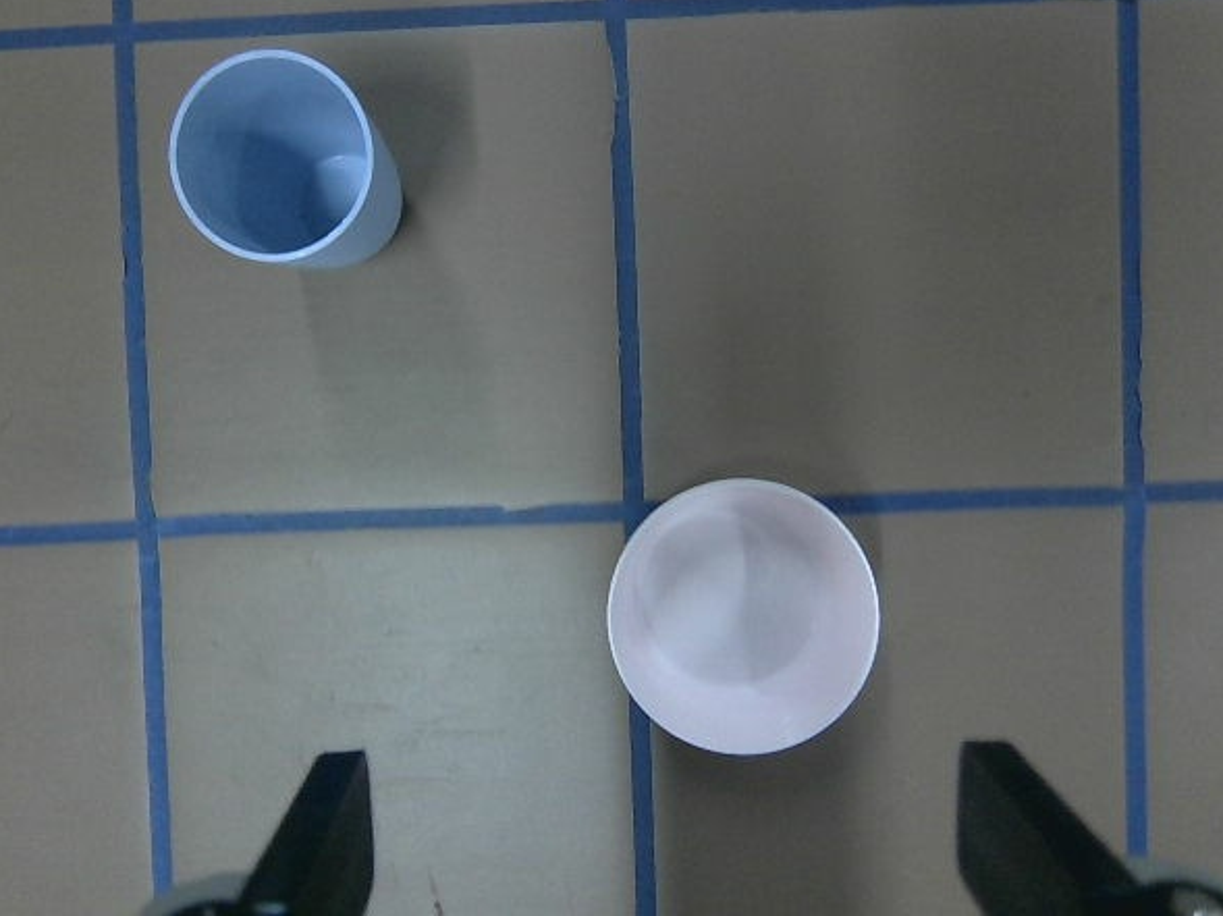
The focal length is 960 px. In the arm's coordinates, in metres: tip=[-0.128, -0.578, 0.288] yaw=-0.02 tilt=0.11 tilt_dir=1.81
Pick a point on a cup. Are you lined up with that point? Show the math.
Cup: at (283, 173)
Where the gripper would land: (627, 542)
Error right in the picture ≈ -0.156 m
Error up in the picture ≈ 0.172 m
Picture right, in the arm's axes = (cos(yaw), sin(yaw)) = (cos(-0.02), sin(-0.02)) = (1.000, -0.020)
Picture up, in the arm's axes = (-sin(yaw), cos(yaw)) = (0.020, 1.000)
Move = error right × picture right + error up × picture up = -0.156 × (1.000, -0.020) + 0.172 × (0.020, 1.000) = (-0.153, 0.175) m
New position = tip + move = (-0.128, -0.578) + (-0.153, 0.175) = (-0.281, -0.403) m
Length of the move = √((-0.153)² + 0.175²) = 0.232 m
Lined up (within 0.02 m)? 0.232 ≥ 0.02, so no
